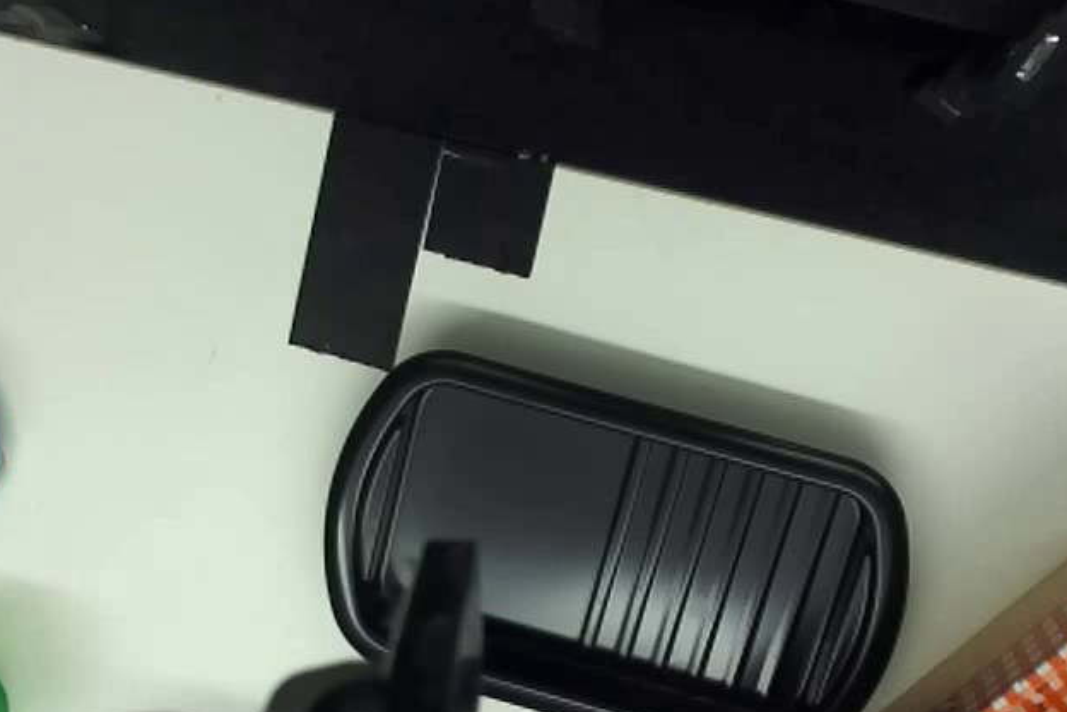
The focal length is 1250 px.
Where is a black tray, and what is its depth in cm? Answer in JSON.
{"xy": [689, 541], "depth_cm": 58.0}
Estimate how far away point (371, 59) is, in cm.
126.7
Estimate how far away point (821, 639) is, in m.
0.58
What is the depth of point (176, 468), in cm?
60.5
